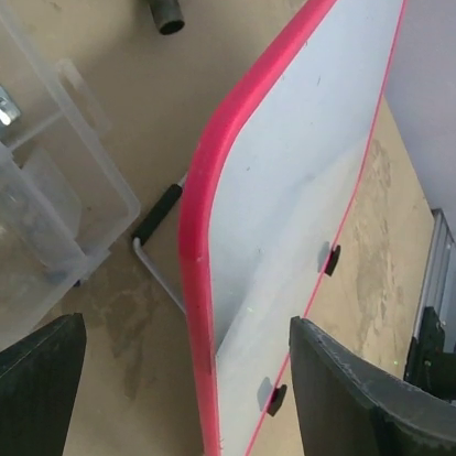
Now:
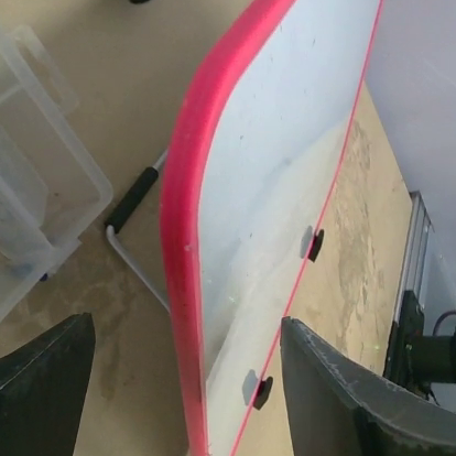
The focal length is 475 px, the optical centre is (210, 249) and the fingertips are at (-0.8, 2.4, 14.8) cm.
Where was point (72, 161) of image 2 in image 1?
[104, 179]
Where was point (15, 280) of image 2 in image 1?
[51, 285]
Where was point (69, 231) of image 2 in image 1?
[101, 242]
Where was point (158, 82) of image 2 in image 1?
[184, 105]
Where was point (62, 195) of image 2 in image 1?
[94, 209]
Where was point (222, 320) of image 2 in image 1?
[232, 323]
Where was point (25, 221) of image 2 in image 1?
[62, 233]
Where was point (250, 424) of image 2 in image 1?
[264, 429]
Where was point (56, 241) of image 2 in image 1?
[89, 251]
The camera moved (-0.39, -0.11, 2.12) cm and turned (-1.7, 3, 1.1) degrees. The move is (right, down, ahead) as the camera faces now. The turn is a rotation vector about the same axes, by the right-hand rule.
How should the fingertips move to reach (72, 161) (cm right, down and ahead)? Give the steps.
Same point in image 1: (104, 179)
Lens distortion: small
Corrected for the turn = (104, 179) rotated by (1.7, -3, -1.1) degrees = (75, 166)
Parallax in y = 166 - 161 = 5 px, too small to triangulate
Estimated depth ~ 23.0 cm
Right of the camera = (x - centre x) * depth / focal length = (72 - 210) * 23.0 / 475 = -6.7 cm
Down from the camera = (y - centre y) * depth / focal length = (161 - 249) * 23.0 / 475 = -4.3 cm
Offset = (right, down, depth) - fingertips = (-6.7, -4.3, 23.0) - (-0.8, 2.4, 14.8) = (-5.9, -6.7, 8.2) cm
Would the fingertips close on that exact spot? no
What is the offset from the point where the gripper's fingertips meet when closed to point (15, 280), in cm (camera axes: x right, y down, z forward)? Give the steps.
Same point in image 1: (51, 285)
Lens distortion: small
Corrected for the turn = (51, 285) rotated by (1.7, -3, -1.1) degrees = (24, 275)
Parallax in x = 24 - 15 = 9 px, too small to triangulate
Estimated depth ~ 20.6 cm
Right of the camera = (x - centre x) * depth / focal length = (15 - 210) * 20.6 / 475 = -8.5 cm
Down from the camera = (y - centre y) * depth / focal length = (280 - 249) * 20.6 / 475 = 1.3 cm
Offset = (right, down, depth) - fingertips = (-8.5, 1.3, 20.6) - (-0.8, 2.4, 14.8) = (-7.7, -1.1, 5.8) cm
Would the fingertips close on that exact spot? no
